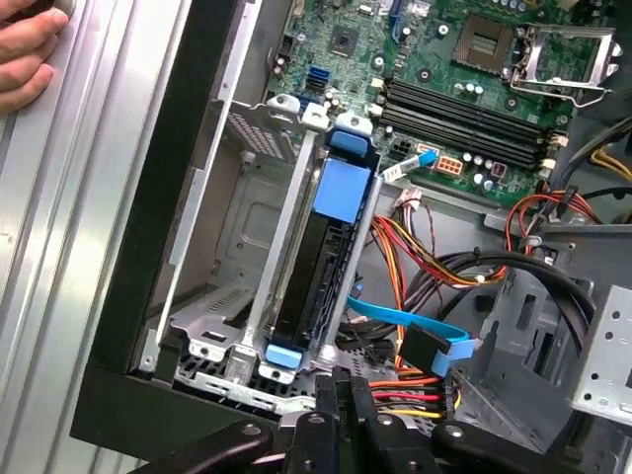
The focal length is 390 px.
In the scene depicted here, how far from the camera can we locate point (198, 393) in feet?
0.579

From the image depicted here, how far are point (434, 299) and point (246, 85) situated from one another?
0.753 feet

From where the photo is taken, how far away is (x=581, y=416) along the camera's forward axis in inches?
7.63

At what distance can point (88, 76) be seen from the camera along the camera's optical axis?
0.340 metres

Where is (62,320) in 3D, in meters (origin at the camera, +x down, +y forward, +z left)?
(0.071, 0.349, 0.229)

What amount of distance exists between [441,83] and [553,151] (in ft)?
0.335

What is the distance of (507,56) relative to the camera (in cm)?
31.5

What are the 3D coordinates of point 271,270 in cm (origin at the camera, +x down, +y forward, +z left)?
(1.3, 18.8, 2.2)

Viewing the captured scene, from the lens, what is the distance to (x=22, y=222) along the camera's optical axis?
345 millimetres

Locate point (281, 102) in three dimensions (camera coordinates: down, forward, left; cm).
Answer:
(-6.5, 18.1, 1.6)

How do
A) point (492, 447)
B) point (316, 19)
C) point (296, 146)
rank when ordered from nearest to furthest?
point (492, 447)
point (296, 146)
point (316, 19)

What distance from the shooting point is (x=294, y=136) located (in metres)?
0.220

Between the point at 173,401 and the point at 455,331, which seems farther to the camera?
the point at 455,331

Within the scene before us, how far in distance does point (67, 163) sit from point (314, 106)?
0.891ft

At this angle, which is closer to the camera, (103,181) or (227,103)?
(227,103)

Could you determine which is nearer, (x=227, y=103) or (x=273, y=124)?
(x=227, y=103)

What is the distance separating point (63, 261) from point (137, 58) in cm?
19.1

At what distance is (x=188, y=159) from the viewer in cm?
16.8

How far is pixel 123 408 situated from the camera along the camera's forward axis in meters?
0.172

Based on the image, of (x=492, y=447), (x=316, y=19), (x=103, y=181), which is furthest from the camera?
(x=103, y=181)

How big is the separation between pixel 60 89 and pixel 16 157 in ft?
0.237

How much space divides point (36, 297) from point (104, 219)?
95 millimetres

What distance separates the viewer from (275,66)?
1.034ft
